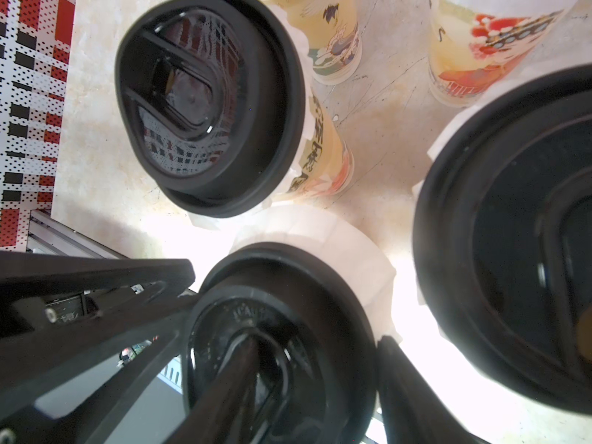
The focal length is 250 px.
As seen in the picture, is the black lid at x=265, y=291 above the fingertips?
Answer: yes
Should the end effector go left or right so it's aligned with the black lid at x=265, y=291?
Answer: left
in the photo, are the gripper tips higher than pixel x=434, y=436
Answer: yes
